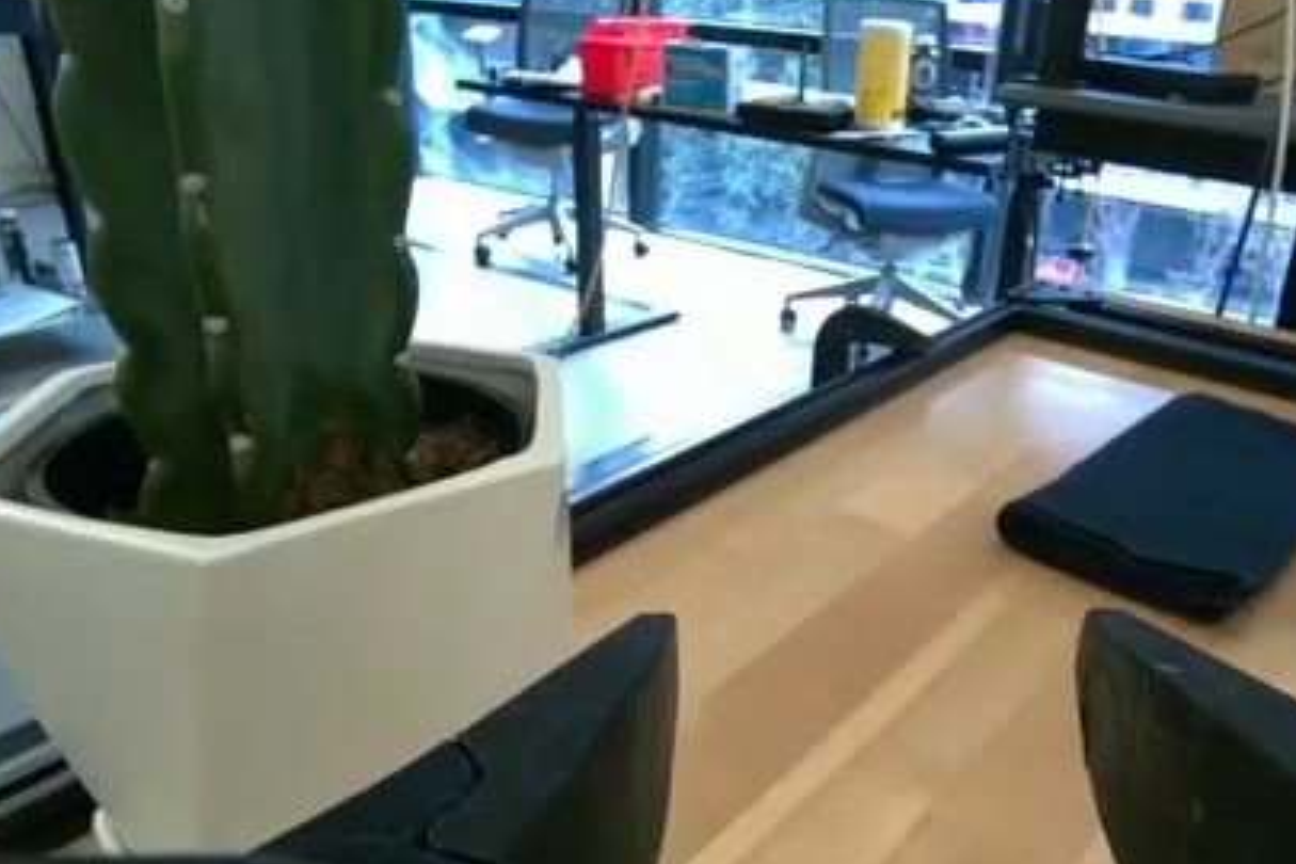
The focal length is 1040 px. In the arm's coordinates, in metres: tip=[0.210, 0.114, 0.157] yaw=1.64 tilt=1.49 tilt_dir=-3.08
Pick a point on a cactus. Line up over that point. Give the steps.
Cactus: at (225, 1)
Spot straight below the gripper: below the image
Gap right in the image ≈ -0.120 m
Gap up in the image ≈ 0.120 m
Image right, in the arm's axes = (cos(yaw), sin(yaw)) = (cos(1.64), sin(1.64)) = (-0.069, 0.998)
Image up, in the arm's axes = (-sin(yaw), cos(yaw)) = (-0.998, -0.069)
Move = gap right × image right + gap up × image up = -0.120 × (-0.069, 0.998) + 0.120 × (-0.998, -0.069) = (-0.111, -0.128) m
Goal = tip + move = (0.210, 0.114) + (-0.111, -0.128) = (0.099, -0.014) m
Length of the move = √((-0.111)² + (-0.128)²) = 0.169 m
Lined up before the move (within 0.02 m)? 0.169 ≥ 0.02, so no
